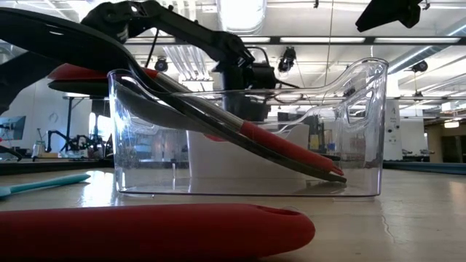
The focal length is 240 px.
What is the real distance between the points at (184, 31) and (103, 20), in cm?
15.5
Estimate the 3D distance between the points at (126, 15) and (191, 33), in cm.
13.2
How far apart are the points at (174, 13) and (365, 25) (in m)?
0.382
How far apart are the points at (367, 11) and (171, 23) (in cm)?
37.8
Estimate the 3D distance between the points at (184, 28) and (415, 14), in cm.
44.8
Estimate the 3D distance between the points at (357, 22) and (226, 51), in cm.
26.2
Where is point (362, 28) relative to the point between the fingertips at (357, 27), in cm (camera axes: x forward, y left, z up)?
0.2, -1.1, 0.0
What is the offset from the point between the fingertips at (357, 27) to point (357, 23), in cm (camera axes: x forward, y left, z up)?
-1.1, 0.6, 0.2
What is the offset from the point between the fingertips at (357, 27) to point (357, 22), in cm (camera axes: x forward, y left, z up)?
-1.0, 0.7, 0.5
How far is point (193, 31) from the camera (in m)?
0.523
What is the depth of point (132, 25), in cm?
52.2
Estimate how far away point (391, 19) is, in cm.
42.6
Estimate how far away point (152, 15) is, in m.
0.489
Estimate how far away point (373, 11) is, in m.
0.411
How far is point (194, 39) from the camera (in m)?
0.534
